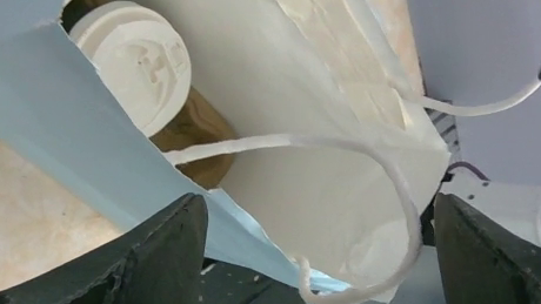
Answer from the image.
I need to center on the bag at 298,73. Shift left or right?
Left
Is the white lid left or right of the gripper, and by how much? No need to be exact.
113 mm left
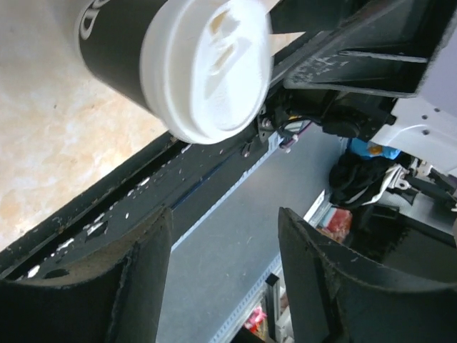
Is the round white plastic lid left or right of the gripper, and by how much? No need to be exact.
9 mm left
